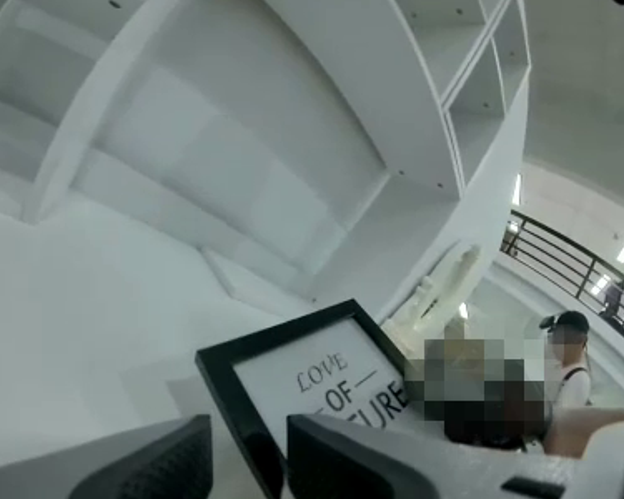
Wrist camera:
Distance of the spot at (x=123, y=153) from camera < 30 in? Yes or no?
Yes.
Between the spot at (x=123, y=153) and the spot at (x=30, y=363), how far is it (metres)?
Around 0.448 m, point to point.
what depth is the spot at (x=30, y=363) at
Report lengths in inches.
Somewhere near 2.7 in.
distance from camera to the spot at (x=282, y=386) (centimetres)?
Roughly 13.3 cm.
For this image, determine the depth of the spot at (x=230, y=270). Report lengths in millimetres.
It's roughly 479 mm from the lens.
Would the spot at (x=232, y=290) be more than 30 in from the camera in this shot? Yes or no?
No.
